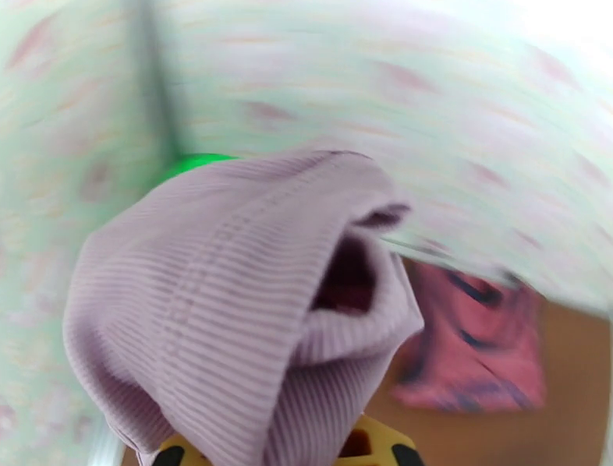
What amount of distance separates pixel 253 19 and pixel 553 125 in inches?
14.86

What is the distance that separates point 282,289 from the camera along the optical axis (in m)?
0.06

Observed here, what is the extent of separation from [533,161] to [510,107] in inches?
3.82

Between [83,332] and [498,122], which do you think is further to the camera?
[498,122]

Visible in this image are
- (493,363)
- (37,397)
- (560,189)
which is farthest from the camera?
(493,363)

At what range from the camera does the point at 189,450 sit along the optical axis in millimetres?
58

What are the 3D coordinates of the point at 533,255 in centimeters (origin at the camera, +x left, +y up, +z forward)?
(-43.6, -3.9, 50.7)

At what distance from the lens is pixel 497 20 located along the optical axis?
8.88 inches

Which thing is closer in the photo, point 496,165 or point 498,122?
point 498,122

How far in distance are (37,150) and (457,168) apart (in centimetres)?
50.2

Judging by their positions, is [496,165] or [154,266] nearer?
[154,266]

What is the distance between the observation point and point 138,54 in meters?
0.31

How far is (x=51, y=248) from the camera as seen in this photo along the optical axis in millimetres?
275

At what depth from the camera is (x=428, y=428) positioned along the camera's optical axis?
41.6cm

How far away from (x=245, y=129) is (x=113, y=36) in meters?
0.23

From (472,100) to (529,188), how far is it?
178 mm

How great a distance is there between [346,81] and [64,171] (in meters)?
0.33

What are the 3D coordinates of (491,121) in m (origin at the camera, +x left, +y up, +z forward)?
(-0.226, 0.136, 0.330)

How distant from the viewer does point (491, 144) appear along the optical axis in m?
0.36

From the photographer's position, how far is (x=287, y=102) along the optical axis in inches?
15.45

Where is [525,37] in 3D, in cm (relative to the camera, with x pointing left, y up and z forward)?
(-22.9, 20.3, 22.6)

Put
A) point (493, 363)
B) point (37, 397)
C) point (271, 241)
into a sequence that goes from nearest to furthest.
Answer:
point (271, 241) → point (37, 397) → point (493, 363)

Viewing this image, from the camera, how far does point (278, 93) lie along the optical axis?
381mm
